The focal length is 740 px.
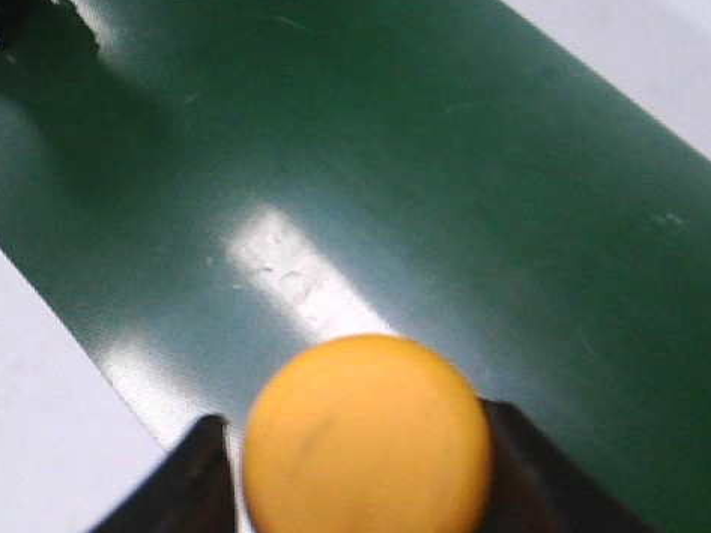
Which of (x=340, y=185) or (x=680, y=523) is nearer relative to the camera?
(x=680, y=523)

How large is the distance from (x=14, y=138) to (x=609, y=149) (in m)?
0.167

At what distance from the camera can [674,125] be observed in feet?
0.851

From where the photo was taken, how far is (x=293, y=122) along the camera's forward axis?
205mm

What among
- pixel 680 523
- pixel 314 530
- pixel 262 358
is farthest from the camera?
pixel 262 358

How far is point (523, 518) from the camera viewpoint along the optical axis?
0.088 metres

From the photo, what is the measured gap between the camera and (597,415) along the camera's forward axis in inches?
6.80

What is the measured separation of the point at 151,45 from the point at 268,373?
10.5cm

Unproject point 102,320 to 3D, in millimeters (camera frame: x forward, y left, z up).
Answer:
(198, 68, -14)

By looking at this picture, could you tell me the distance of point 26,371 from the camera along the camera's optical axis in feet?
0.901

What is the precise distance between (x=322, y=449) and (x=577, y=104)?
129 millimetres

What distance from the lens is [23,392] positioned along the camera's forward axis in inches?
10.74

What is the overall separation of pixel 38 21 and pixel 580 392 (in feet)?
0.625

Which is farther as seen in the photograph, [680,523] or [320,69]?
[320,69]

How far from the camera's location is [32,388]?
0.272 meters

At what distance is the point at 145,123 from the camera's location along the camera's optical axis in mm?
213

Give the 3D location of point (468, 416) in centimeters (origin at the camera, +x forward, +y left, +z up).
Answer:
(10.3, -1.6, -2.1)

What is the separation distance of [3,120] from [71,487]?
127 mm

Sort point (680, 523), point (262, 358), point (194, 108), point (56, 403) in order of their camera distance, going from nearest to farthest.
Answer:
point (680, 523)
point (262, 358)
point (194, 108)
point (56, 403)

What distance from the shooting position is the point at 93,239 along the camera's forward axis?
205 millimetres

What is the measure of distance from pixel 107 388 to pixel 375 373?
189mm

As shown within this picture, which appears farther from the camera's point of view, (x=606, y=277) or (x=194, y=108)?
(x=194, y=108)

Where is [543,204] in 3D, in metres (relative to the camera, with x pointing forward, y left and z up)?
(0.188, -0.047, 0.016)
